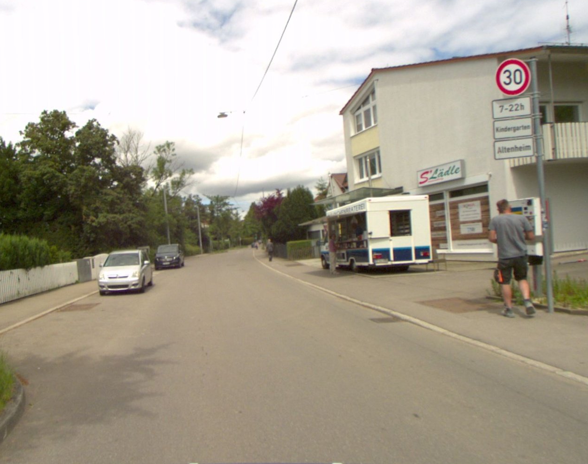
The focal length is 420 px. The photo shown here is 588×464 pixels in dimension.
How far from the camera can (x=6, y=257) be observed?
12.1m

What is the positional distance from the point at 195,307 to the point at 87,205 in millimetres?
17789

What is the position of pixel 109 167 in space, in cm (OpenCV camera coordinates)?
(-1272, -451, 2751)

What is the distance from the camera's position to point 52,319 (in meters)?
9.81

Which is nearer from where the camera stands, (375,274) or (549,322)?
(549,322)

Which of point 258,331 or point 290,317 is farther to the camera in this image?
point 290,317

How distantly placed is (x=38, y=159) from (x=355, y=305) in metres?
28.0

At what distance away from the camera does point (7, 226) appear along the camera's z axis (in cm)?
2494

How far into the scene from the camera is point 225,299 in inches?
523

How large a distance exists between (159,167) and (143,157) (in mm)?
4348

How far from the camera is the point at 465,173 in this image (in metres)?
19.3

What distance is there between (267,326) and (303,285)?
7.73m

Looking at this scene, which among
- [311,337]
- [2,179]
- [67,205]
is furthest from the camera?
[67,205]

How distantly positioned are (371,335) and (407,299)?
3689mm

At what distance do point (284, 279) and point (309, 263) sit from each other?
7.93 metres

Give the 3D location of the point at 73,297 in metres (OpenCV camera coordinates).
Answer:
(-7.89, 2.35, 13.86)

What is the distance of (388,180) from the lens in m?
23.8

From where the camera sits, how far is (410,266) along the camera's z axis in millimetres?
16427

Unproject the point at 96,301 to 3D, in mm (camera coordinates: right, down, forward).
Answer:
(-6711, 2350, 13312)

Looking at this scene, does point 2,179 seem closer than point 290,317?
No

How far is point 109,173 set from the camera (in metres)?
27.6

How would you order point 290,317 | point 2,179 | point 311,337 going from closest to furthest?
1. point 311,337
2. point 290,317
3. point 2,179

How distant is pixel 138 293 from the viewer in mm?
15271
